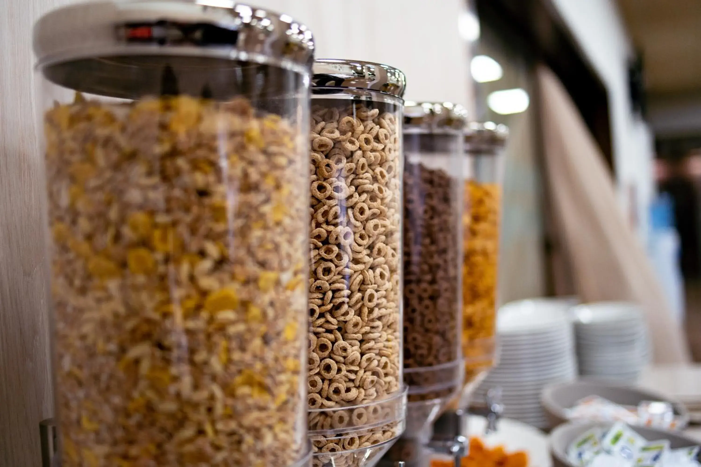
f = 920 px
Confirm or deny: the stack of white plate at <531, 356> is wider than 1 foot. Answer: no
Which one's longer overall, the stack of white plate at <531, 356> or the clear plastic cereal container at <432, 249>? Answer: the clear plastic cereal container
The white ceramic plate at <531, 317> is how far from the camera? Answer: 7.3 feet
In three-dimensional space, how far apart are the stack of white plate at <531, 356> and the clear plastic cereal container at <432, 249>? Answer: 2.9 feet
